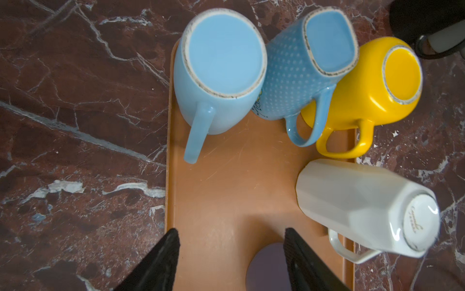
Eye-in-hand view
To find the light-blue mug at (312, 52) in a copy of this photo rotated 180 degrees, should you look on the left or right? Answer: left
From the camera's view, a person staring at the light-blue mug at (312, 52) hears 'look at the black mug at (422, 20)'. Which way do they turn, left or right? Answer: right
If a depth map placed the light-blue mug at (312, 52) at the distance where the black mug at (422, 20) really is, would the mapped distance for the light-blue mug at (312, 52) be too high or too low? Answer: too high
If the black mug at (422, 20) gets picked up only if it is not closer to the camera than the light-blue mug at (312, 52), does the black mug at (422, 20) get picked up? Answer: yes
Which way should a virtual pan shift the view, right or left, so that the white mug at (370, 205) drifts toward the centre? Answer: right
